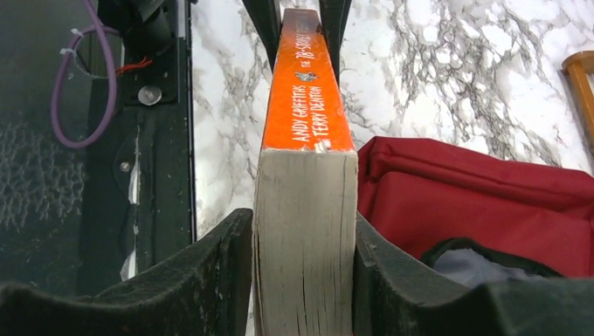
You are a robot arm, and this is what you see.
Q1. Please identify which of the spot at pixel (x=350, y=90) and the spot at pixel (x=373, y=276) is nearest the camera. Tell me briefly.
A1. The spot at pixel (x=373, y=276), by the look of it.

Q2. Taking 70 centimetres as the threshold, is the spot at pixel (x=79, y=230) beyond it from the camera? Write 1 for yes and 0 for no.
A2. 0

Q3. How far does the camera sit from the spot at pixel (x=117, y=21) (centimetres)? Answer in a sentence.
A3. Its depth is about 43.9 centimetres.

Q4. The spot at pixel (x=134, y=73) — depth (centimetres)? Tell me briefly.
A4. About 51.7 centimetres from the camera.

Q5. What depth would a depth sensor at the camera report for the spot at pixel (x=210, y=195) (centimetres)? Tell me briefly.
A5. 45.9 centimetres from the camera.

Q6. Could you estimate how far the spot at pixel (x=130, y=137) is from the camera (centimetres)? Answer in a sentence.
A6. The spot at pixel (x=130, y=137) sits about 48.5 centimetres away.

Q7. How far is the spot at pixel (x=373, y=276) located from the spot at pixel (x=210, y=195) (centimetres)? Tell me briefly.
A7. Somewhere around 39.7 centimetres.

